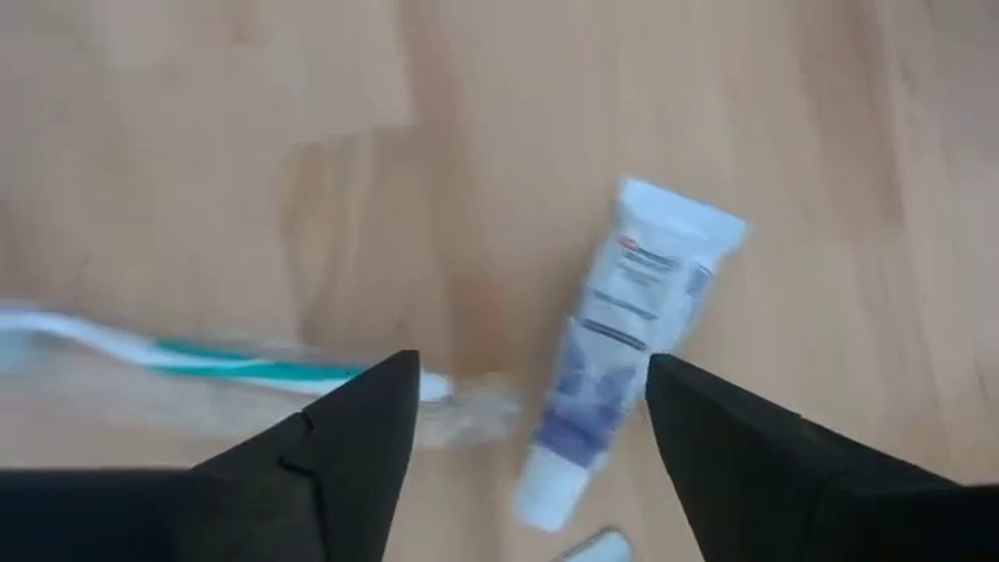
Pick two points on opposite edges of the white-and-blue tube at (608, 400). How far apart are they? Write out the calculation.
Physical span ~ 9.7 cm
Endpoints: (559, 529), (686, 199)
Span in the image = sqrt((686 - 559)**2 + (529 - 199)**2) = 354 px
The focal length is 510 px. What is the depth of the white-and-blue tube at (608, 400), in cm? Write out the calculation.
Depth = focal length * physical span / span in the image = 510 * 9.7 / 354 = 14.0 cm
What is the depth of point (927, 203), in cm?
15.0
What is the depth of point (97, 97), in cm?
15.6
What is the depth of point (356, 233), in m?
0.153
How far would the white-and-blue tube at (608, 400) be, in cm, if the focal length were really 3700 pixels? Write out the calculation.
Depth = focal length * physical span / span in the image = 3700 * 9.7 / 354 = 101.4 cm
